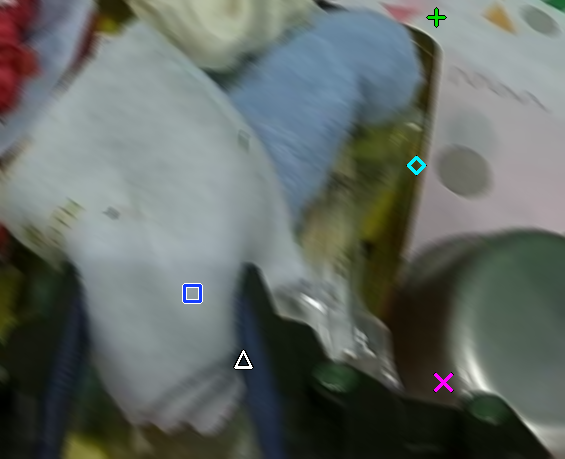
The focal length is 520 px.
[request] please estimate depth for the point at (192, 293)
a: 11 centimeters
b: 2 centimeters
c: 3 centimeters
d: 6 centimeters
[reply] a
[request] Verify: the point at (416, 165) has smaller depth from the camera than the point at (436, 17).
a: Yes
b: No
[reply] a
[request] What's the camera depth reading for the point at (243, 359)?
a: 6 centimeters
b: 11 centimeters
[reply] b
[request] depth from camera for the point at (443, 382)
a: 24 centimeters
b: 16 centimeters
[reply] b
